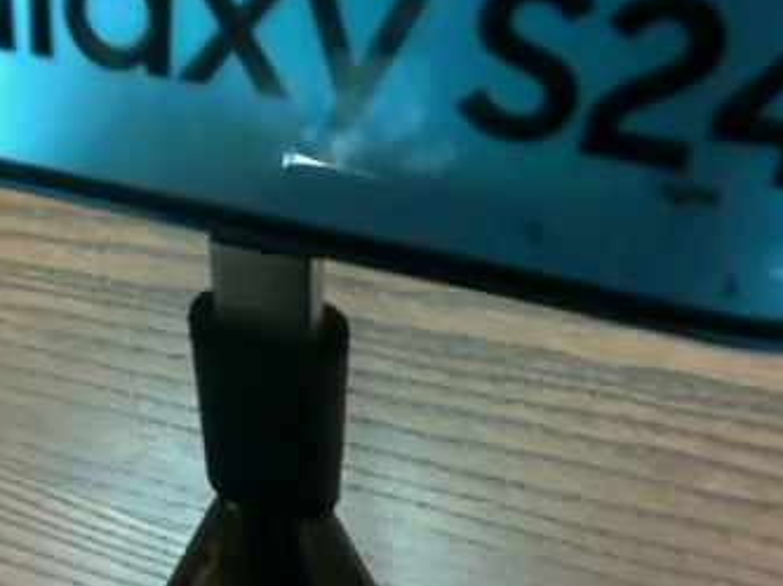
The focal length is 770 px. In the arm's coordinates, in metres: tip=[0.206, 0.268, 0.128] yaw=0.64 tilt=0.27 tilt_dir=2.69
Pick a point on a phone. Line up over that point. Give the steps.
Phone: pixel (624, 78)
Going straight down, the gripper lands at: (351, 291)
Error right in the picture ~ 0.024 m
Error up in the picture ~ 0.054 m
Picture right, in the arm's axes = (cos(yaw), sin(yaw)) = (cos(0.64), sin(0.64)) = (0.802, 0.597)
Picture up, in the arm's axes = (-sin(yaw), cos(yaw)) = (-0.597, 0.802)
Move = error right * picture right + error up * picture up = 0.024 * (0.802, 0.597) + 0.054 * (-0.597, 0.802) = (-0.013, 0.058) m
Goal = tip + move = (0.206, 0.268) + (-0.013, 0.058) = (0.193, 0.326) m
Distance to move = sqrt((-0.013)**2 + 0.058**2) = 0.059 m
Lined up already (within 0.02 m)? 0.059 >= 0.02, so no
